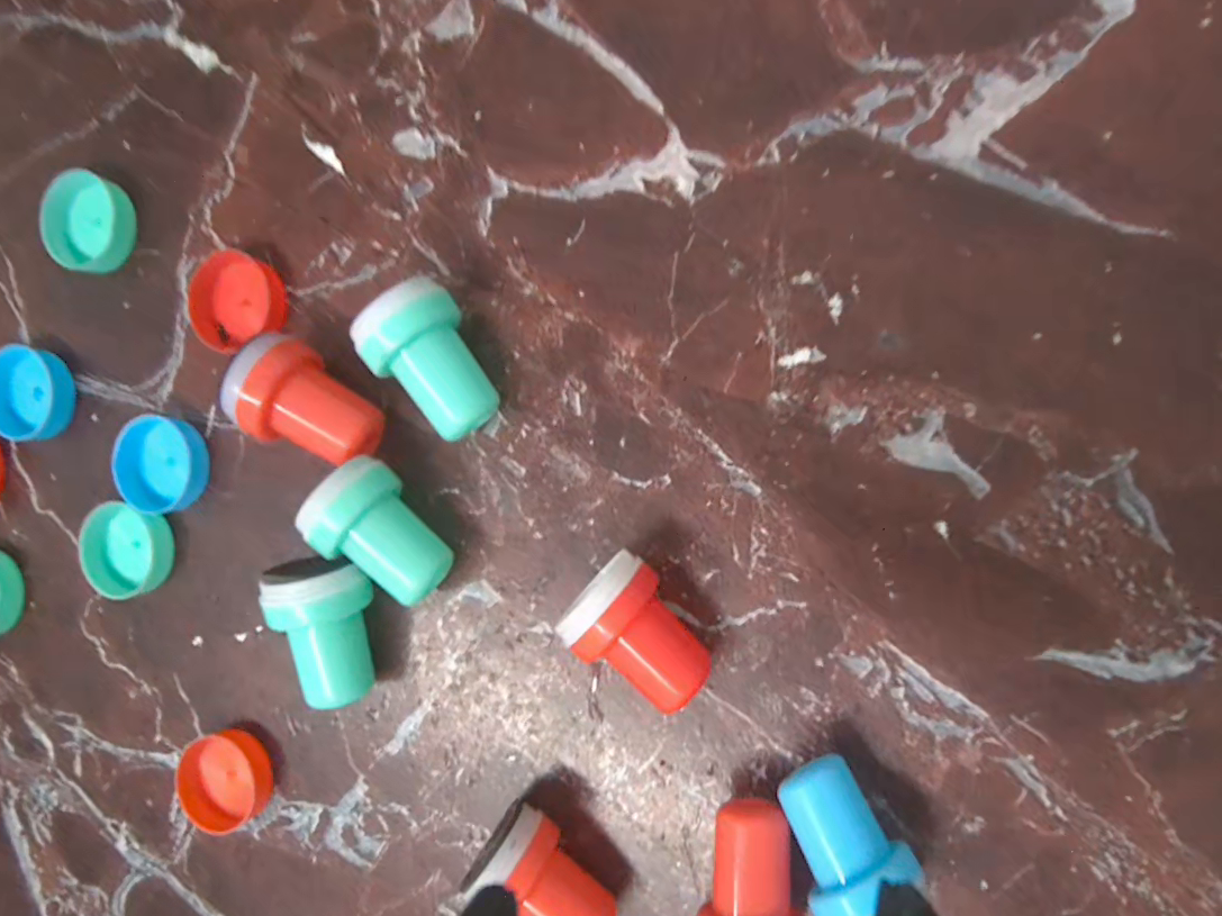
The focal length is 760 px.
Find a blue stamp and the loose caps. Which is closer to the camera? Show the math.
Blue stamp: at (841, 842), depth ≈ 17.0 cm
Loose caps: at (88, 218), depth ≈ 22.7 cm
Comparison: 17.0 < 22.7
Closer: blue stamp
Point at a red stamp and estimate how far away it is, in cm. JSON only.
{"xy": [751, 898], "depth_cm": 17.4}
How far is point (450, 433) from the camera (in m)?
0.192
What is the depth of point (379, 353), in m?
0.185
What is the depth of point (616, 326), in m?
0.197
